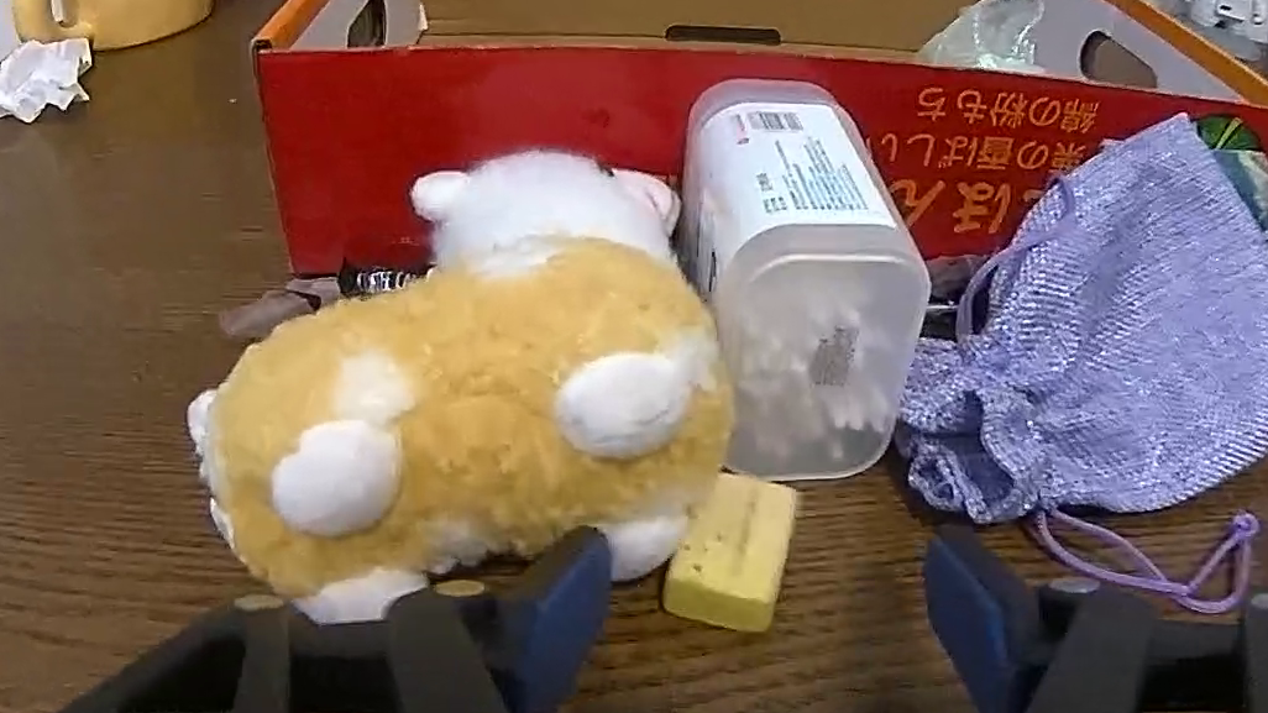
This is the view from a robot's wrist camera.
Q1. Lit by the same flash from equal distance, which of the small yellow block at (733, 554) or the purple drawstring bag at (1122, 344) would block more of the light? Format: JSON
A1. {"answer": "the purple drawstring bag"}

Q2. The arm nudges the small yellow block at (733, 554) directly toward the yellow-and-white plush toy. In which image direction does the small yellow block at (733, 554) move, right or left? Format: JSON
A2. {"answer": "left"}

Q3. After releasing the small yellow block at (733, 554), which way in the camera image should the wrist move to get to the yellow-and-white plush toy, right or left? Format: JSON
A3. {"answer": "left"}

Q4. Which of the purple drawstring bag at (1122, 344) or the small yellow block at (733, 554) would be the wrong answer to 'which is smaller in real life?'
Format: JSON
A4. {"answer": "the purple drawstring bag"}

